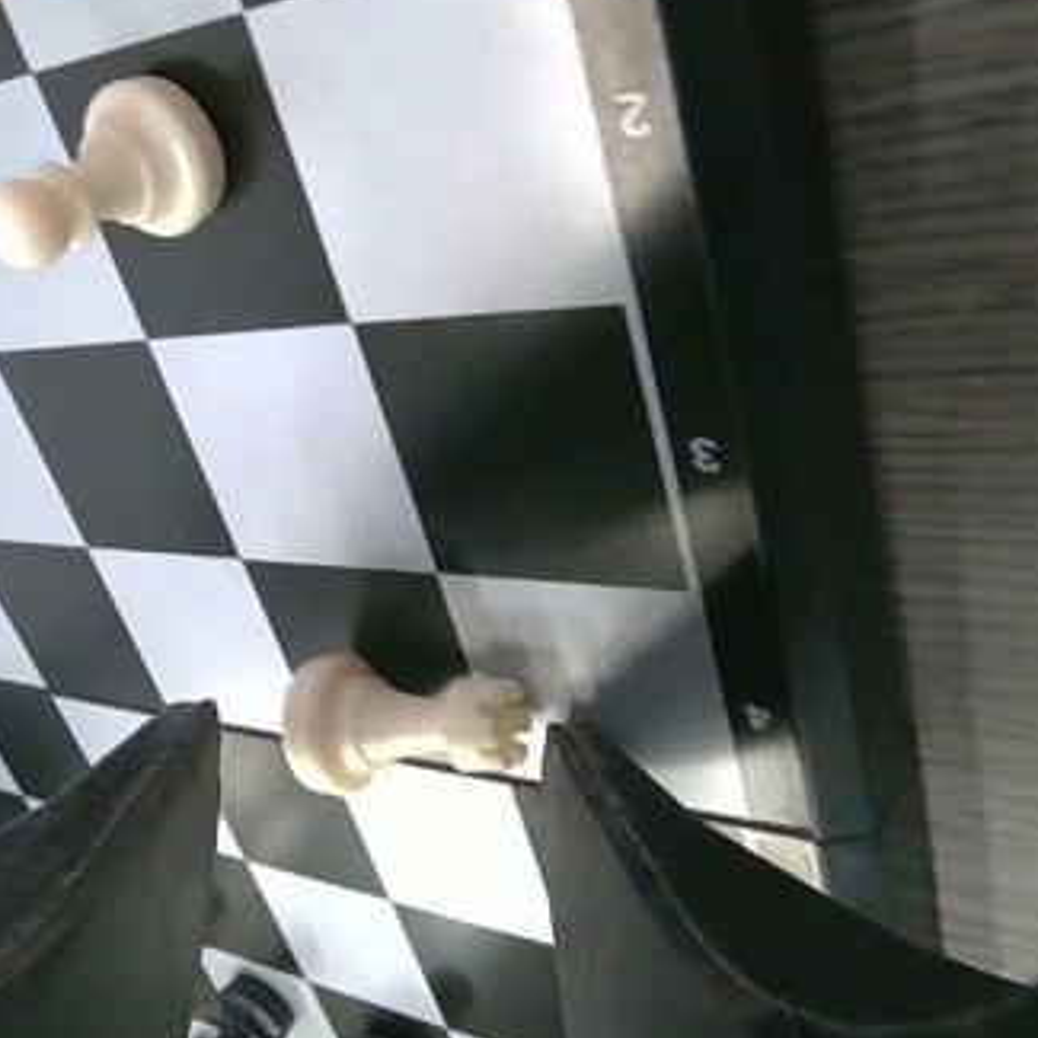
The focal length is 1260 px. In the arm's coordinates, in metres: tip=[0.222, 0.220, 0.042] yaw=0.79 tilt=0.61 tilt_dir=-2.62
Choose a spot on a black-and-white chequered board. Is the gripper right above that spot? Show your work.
Black-and-white chequered board: pixel (7, 512)
Spot straight below the gripper: (392, 724)
Gap right in the picture ≈ -0.076 m
Gap up in the picture ≈ -0.005 m (measured in the arm's xy plane; from this camera angle, the point appears above the landing spot)
Picture right, in the arm's axes = (cos(yaw), sin(yaw)) = (cos(0.79), sin(0.79)) = (0.704, 0.710)
Picture up, in the arm's axes = (-sin(yaw), cos(yaw)) = (-0.710, 0.704)
Move = gap right × picture right + gap up × picture up = -0.076 × (0.704, 0.710) + (-0.005) × (-0.710, 0.704) = (-0.050, -0.057) m
New position = tip + move = (0.222, 0.220) + (-0.050, -0.057) = (0.172, 0.163) m
Length of the move = √((-0.050)² + (-0.057)²) = 0.076 m
Lined up (within 0.02 m)? 0.076 ≥ 0.02, so no
